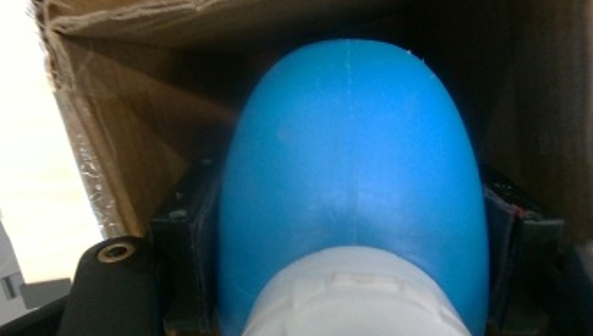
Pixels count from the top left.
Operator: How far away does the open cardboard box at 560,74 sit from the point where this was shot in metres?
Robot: Its depth is about 0.074 metres.
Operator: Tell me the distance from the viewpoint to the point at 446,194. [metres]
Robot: 0.074 metres or so.
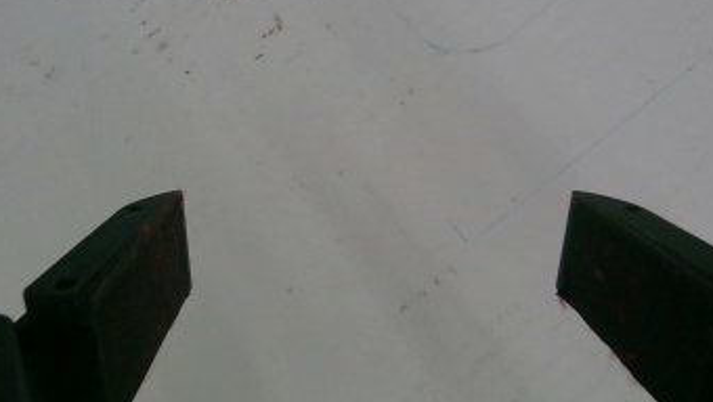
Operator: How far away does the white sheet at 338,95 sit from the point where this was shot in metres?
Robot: Its depth is about 0.258 metres.
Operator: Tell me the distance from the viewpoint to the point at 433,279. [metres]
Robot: 0.241 metres or so.
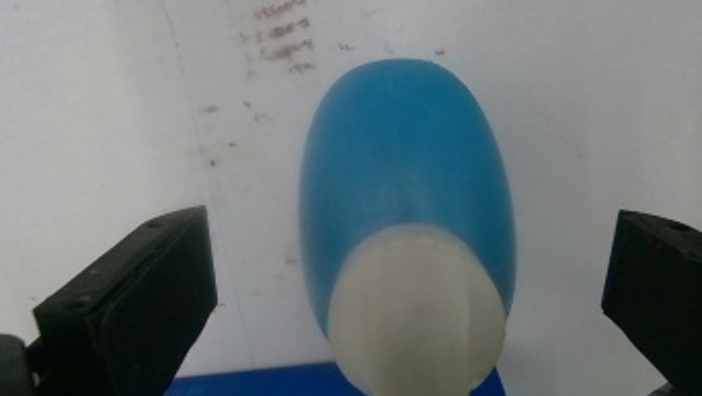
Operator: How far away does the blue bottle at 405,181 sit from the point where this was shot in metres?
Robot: Its depth is about 0.092 metres.
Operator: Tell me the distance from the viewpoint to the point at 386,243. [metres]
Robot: 0.084 metres or so.
